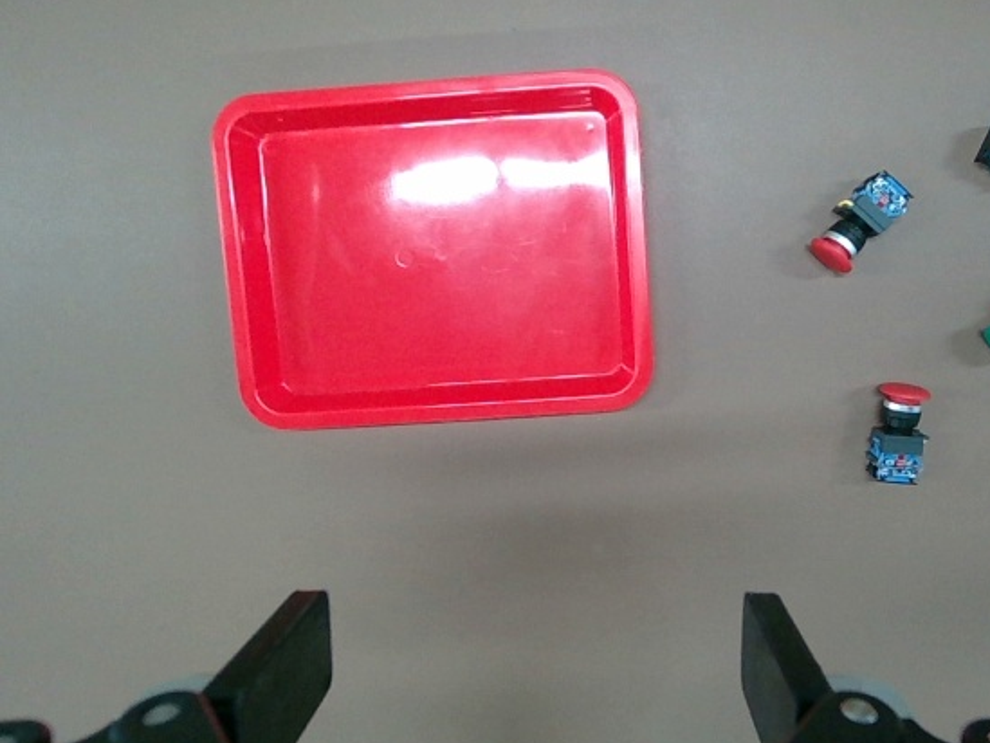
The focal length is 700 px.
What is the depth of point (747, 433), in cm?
58.4
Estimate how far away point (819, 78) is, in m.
0.554
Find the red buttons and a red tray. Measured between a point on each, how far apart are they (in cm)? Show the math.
Red buttons: pixel (859, 219), depth ≈ 53.8 cm
Red tray: pixel (428, 244), depth ≈ 56.9 cm
Offset in the image plane ≈ 34.0 cm
Depth offset = 56.9 − 53.8 = 3.1 cm
Distance = √(offset in the image plane² + depth offset²) = √(34.0² + 3.1²) = 34.1 cm
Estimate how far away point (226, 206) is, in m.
0.544
